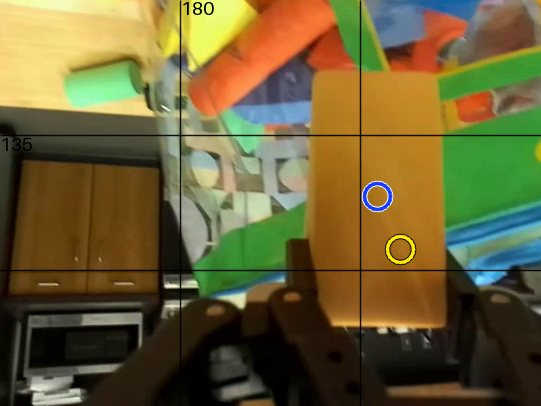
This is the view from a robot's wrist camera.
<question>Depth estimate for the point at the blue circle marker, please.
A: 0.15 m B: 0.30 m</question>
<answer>A: 0.15 m</answer>
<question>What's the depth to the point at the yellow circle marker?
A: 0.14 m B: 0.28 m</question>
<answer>A: 0.14 m</answer>
